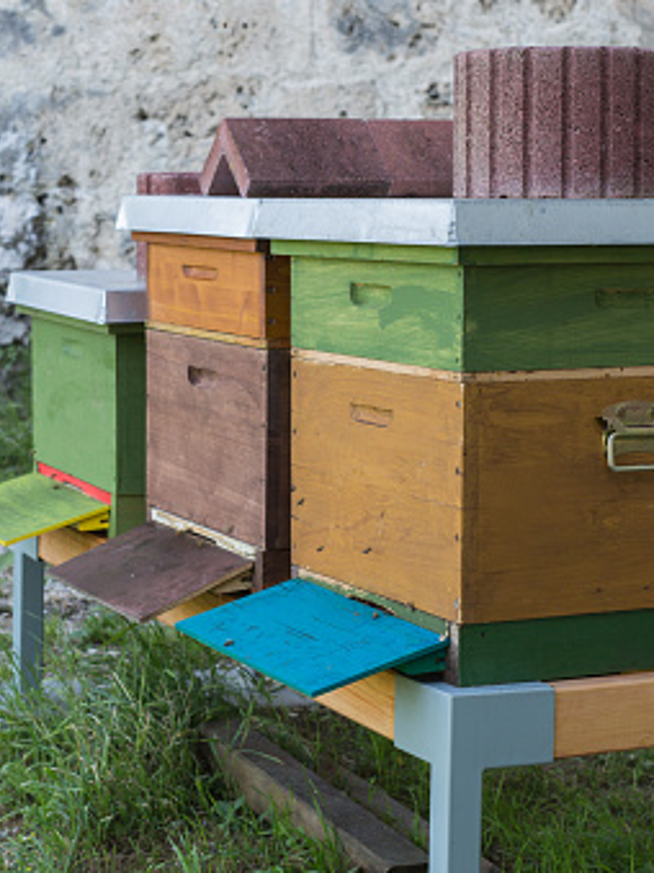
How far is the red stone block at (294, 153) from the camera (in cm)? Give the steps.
Opposite edges: (200, 174), (388, 174)
Actual span ≈ 32.0 cm
Apparent span = 388 - 200 = 188 px
Focal length ≈ 1540 px
Depth = focal length * actual span / apparent span = 1540 * 32.0 / 188 = 262.1 cm
